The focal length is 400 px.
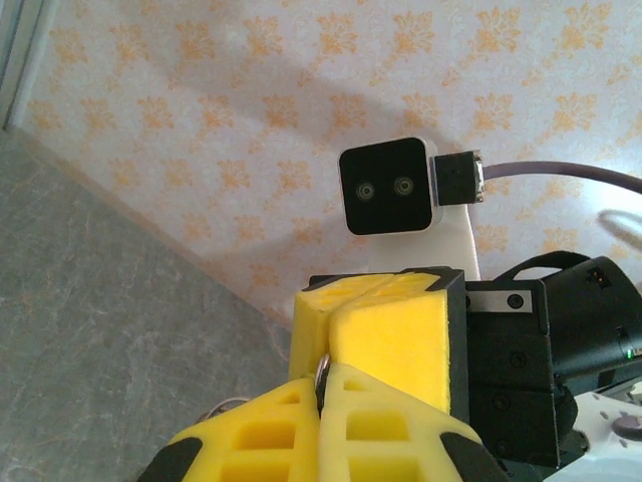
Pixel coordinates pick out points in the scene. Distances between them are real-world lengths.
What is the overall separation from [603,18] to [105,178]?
716mm

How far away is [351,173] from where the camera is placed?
0.185m

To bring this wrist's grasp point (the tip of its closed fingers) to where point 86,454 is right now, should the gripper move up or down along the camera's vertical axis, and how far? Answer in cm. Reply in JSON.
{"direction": "down", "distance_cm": 17.8}

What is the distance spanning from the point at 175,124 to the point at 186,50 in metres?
0.105

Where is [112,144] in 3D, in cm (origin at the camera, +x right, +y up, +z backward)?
(-32.0, 15.4, -61.7)

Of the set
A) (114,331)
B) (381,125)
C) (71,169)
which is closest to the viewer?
(114,331)

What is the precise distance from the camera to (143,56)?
0.539 metres

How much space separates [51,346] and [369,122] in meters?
0.472

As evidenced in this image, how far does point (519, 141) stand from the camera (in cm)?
51.5

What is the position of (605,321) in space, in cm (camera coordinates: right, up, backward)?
(14.4, -4.0, -19.4)

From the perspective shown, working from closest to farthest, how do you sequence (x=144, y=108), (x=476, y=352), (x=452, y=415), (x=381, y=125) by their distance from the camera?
1. (x=452, y=415)
2. (x=476, y=352)
3. (x=381, y=125)
4. (x=144, y=108)

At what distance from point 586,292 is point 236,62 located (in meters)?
0.484

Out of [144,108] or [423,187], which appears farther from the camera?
[144,108]

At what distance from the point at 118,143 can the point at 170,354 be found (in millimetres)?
339

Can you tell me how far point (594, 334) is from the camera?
0.195 meters

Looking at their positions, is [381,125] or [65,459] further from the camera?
[381,125]

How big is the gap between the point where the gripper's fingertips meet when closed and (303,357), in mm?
13

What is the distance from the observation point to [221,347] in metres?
0.580

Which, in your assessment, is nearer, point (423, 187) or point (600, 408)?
point (423, 187)

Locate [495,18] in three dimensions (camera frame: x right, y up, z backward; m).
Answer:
(0.206, 0.258, -0.451)

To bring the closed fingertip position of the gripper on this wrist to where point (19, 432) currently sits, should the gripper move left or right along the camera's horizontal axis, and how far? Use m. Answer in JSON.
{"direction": "left", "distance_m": 0.282}

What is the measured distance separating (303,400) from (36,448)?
426 millimetres

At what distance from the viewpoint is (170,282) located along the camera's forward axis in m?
0.598

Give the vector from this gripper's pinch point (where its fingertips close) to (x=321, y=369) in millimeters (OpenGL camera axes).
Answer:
(0, 6, 3)

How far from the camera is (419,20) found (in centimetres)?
46.5

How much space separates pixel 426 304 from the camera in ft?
0.337

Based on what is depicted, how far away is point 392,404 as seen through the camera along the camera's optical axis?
0.073 meters
